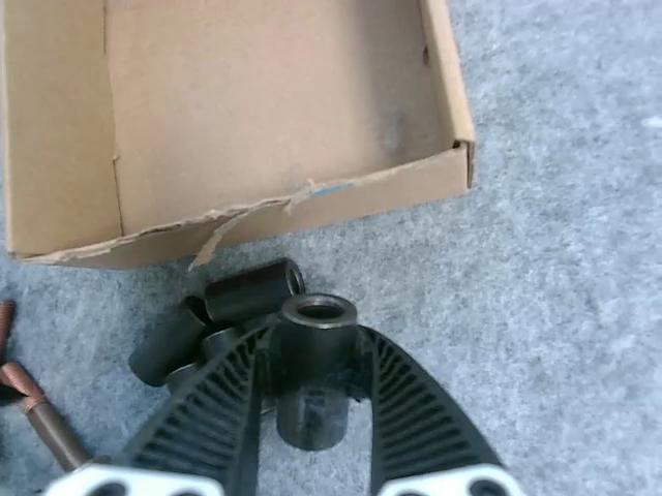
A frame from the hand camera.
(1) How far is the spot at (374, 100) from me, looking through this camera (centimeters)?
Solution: 18.4 centimeters
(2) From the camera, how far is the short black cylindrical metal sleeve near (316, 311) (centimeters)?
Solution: 12.7 centimeters
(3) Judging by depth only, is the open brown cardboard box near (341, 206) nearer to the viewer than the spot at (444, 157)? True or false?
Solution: False
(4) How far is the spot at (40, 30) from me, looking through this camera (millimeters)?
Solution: 182 millimeters
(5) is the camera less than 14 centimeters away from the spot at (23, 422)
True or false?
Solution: False
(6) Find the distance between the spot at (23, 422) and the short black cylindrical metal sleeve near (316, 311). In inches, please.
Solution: 6.7 inches
